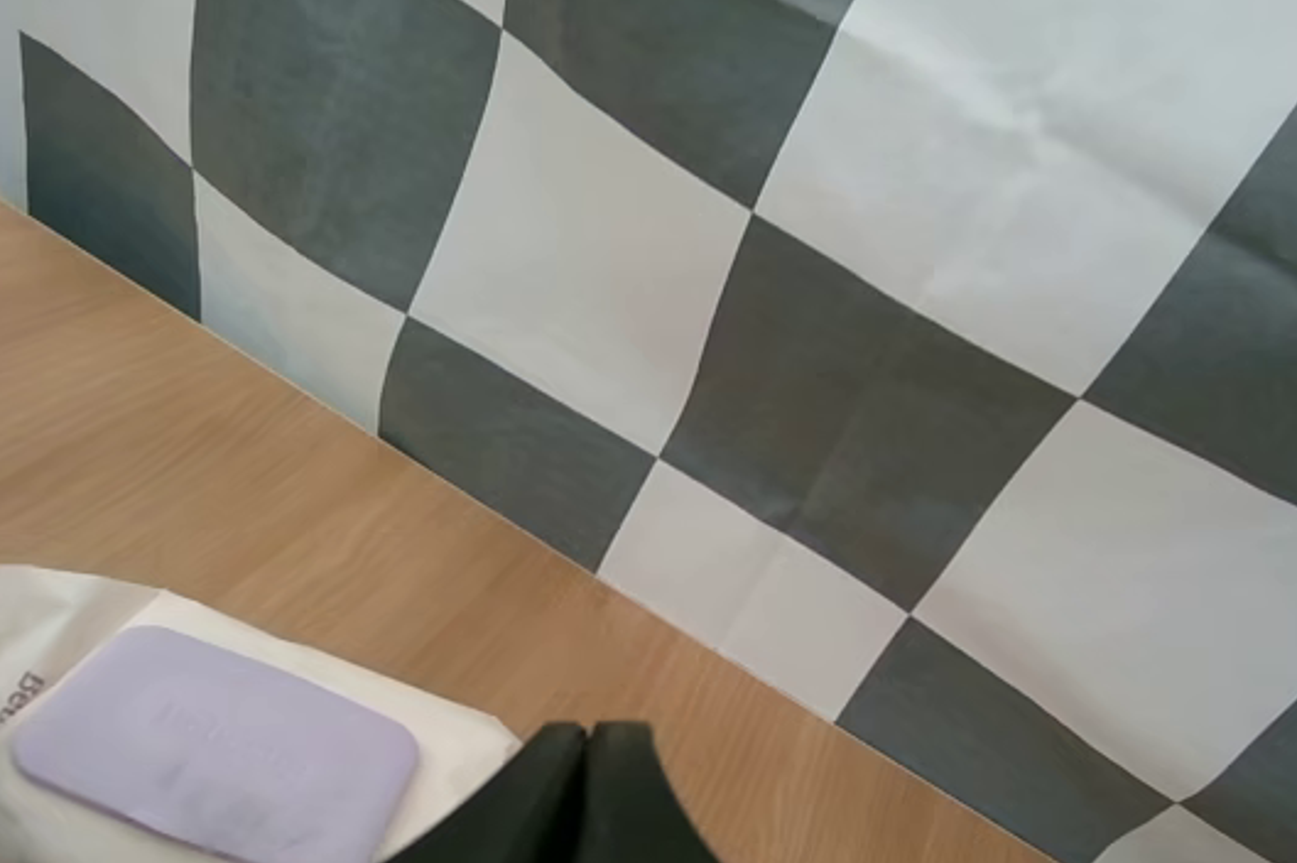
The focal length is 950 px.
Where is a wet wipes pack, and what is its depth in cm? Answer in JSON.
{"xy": [185, 736], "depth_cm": 30.1}
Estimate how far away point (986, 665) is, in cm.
48.2
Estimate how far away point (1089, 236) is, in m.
0.358
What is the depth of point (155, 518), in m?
0.450
